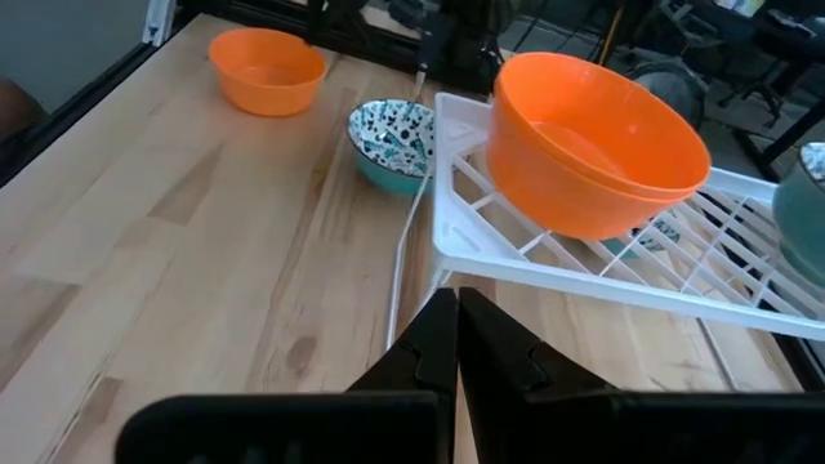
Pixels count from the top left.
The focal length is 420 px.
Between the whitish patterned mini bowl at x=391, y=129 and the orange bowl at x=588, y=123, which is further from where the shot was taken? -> whitish patterned mini bowl
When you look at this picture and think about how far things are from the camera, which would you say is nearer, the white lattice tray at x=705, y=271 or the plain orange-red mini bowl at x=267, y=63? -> white lattice tray
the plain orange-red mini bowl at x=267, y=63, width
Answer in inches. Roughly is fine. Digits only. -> 4
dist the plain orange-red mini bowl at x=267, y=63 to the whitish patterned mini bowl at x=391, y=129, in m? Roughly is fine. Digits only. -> 0.18
